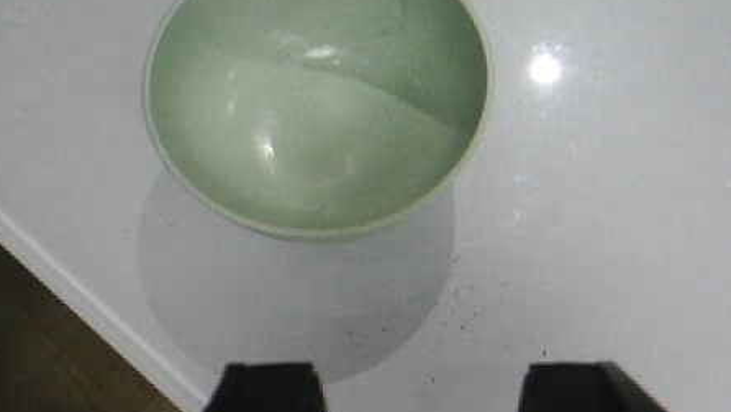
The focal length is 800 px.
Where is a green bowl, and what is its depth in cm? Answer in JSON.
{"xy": [315, 86], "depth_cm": 35.8}
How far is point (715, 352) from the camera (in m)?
0.33
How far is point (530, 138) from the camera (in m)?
0.37
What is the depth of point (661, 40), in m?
0.39
